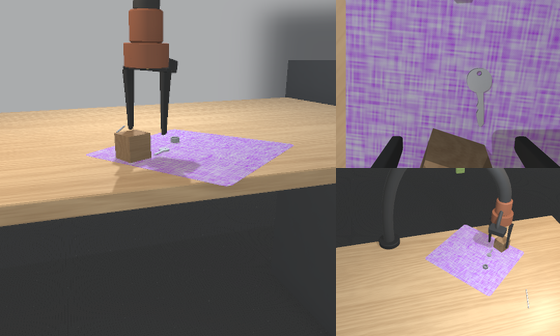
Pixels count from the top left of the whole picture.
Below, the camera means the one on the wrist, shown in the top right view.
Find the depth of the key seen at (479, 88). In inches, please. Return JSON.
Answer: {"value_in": 5.8}
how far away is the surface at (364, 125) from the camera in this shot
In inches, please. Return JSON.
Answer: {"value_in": 6.3}
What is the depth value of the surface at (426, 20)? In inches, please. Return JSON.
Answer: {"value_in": 5.6}
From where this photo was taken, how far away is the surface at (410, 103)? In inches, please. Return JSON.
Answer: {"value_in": 6.1}
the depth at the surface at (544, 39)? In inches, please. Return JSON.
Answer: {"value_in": 5.6}
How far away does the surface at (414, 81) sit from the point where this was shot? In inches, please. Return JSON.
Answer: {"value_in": 6.0}
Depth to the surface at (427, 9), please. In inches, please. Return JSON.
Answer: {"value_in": 5.5}
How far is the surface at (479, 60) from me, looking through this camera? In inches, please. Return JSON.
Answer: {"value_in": 5.8}
